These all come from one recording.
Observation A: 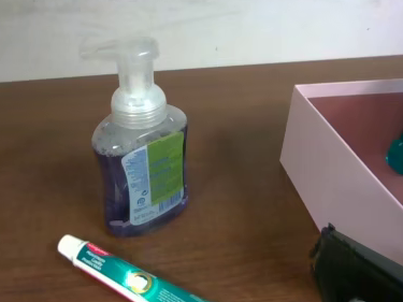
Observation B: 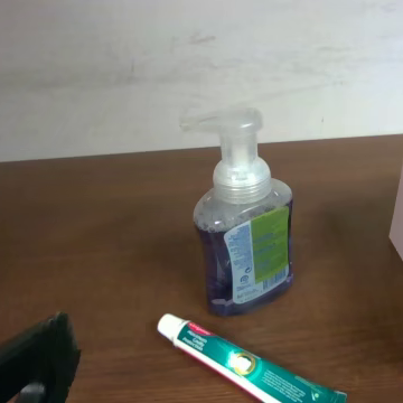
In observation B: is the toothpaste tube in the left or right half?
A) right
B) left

A) right

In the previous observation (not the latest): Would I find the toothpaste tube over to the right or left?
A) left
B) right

A) left

